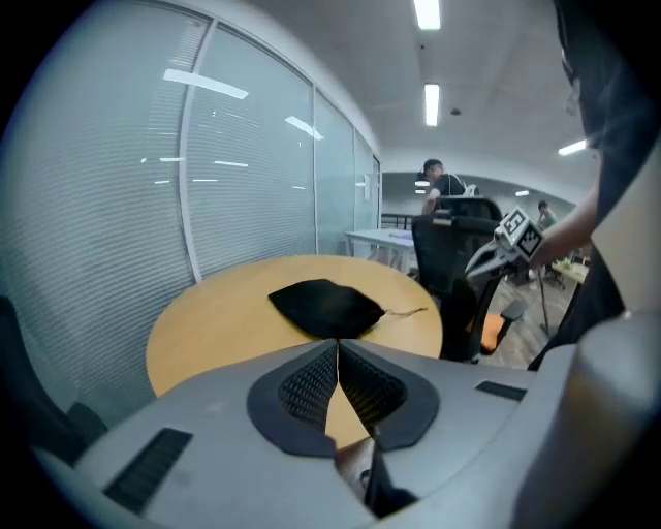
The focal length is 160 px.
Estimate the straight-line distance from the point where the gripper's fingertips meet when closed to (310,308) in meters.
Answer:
0.344

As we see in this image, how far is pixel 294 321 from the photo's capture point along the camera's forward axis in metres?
0.382

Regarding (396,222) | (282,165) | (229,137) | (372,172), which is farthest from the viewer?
(396,222)

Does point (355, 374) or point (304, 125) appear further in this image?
point (304, 125)

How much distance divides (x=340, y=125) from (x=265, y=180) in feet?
4.978

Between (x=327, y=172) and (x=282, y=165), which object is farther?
(x=327, y=172)

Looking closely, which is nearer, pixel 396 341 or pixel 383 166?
pixel 396 341

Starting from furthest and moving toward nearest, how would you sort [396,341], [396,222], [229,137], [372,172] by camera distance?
1. [396,222]
2. [372,172]
3. [229,137]
4. [396,341]

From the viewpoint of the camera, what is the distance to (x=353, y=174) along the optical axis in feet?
7.222

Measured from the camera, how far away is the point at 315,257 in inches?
38.86

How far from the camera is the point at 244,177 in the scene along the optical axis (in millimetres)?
789

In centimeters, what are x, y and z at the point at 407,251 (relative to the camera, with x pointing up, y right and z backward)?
(10.3, 66.5, -130.0)

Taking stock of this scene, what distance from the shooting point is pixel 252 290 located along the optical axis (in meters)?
0.552

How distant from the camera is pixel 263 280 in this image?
2.108ft

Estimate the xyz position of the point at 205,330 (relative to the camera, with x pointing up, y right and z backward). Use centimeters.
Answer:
(-17.7, -33.6, -32.7)

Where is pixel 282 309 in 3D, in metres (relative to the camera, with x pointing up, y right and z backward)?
(-0.134, -0.143, -0.430)

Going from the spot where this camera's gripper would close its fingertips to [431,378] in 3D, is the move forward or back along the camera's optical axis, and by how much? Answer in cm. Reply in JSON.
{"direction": "back", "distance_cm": 5.8}

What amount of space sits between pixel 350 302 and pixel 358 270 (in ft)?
1.025

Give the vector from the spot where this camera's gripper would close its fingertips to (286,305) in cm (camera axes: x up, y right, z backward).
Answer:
(-7.3, -14.5, -34.0)

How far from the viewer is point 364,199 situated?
9.114 ft

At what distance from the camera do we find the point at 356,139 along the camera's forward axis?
2.150 m

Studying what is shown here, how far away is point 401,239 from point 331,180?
1.017 m

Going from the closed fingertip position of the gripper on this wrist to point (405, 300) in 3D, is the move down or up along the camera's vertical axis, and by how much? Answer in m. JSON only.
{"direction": "down", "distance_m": 0.068}

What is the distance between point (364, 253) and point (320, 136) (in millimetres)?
2247

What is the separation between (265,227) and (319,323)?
33.82 inches

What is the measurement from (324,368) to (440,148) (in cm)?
484.7

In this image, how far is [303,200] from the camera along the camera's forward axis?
4.282ft
